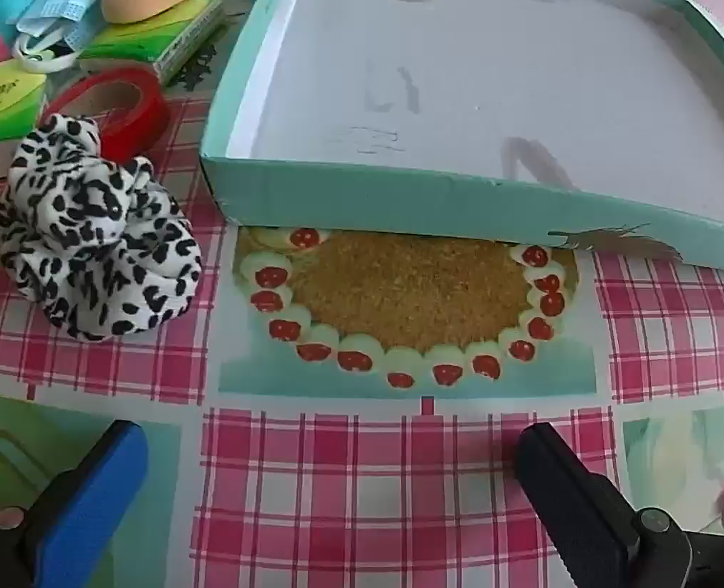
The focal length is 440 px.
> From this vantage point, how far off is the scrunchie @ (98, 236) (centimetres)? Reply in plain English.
The scene depth at the scrunchie @ (98, 236) is 9.6 cm.
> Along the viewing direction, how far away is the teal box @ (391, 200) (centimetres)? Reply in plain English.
Along the camera's viewing axis, the teal box @ (391, 200) is 11.8 cm out.
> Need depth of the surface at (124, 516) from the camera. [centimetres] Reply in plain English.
The surface at (124, 516) lies at roughly 9.6 cm from the camera.
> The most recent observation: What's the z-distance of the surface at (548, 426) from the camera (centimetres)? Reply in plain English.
The distance between the lens and the surface at (548, 426) is 10.0 cm.
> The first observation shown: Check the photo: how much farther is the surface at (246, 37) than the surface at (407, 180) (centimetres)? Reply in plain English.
How much farther the surface at (246, 37) is than the surface at (407, 180) from the camera: 2.7 cm.
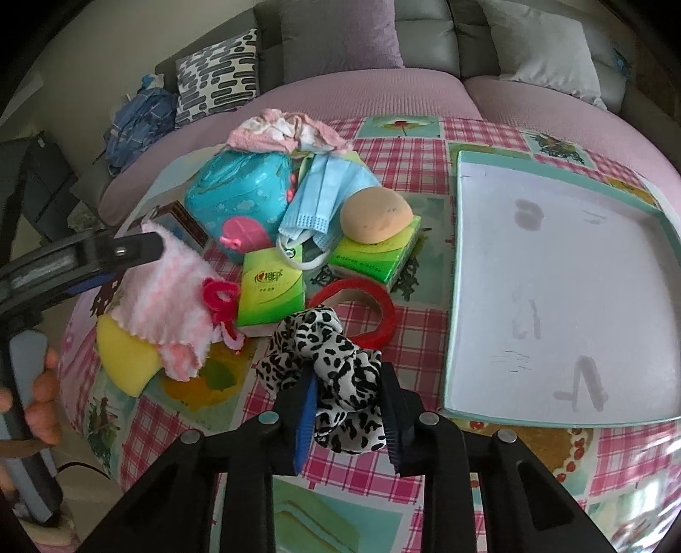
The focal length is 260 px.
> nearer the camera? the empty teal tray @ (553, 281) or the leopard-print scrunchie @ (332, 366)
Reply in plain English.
Of the empty teal tray @ (553, 281) and the leopard-print scrunchie @ (332, 366), the lower depth value goes to the leopard-print scrunchie.
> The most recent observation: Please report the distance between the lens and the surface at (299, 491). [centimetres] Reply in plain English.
The camera sees the surface at (299, 491) at a depth of 13.0 cm.
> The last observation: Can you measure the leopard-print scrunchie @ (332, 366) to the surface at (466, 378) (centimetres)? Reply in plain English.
The distance of the leopard-print scrunchie @ (332, 366) from the surface at (466, 378) is about 8.9 cm.
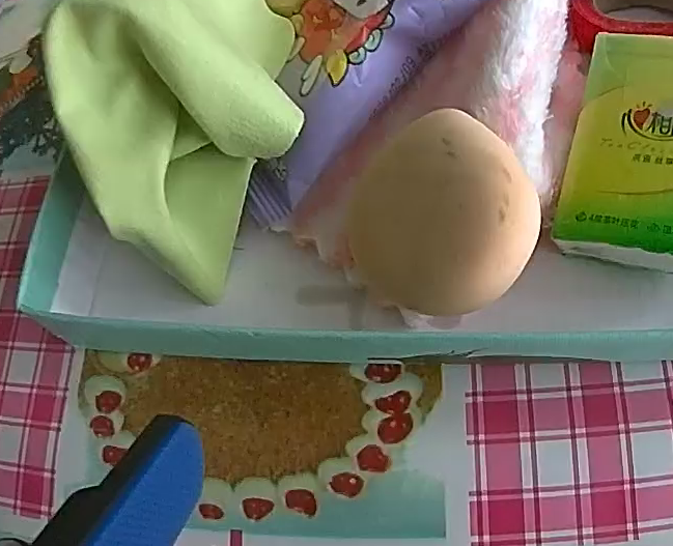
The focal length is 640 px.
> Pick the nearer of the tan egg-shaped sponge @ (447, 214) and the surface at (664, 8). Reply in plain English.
From the camera's viewpoint, the closer of the tan egg-shaped sponge @ (447, 214) and the surface at (664, 8) is the tan egg-shaped sponge @ (447, 214).
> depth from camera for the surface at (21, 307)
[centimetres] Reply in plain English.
Seen from the camera, the surface at (21, 307) lies at a depth of 17.6 cm.
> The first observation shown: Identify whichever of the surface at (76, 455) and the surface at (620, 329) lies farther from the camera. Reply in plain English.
Comparing the surface at (76, 455) with the surface at (620, 329), the object at greater depth is the surface at (620, 329).
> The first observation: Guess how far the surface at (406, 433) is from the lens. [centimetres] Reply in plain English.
From the lens, the surface at (406, 433) is about 11.2 cm away.
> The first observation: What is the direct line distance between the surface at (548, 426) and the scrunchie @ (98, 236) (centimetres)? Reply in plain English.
The distance from the surface at (548, 426) to the scrunchie @ (98, 236) is 12.2 cm.
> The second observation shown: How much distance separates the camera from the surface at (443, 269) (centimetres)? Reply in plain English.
The surface at (443, 269) lies at roughly 18.6 cm from the camera.
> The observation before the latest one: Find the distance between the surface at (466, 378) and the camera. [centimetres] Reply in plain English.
The distance from the camera to the surface at (466, 378) is 14.1 cm.
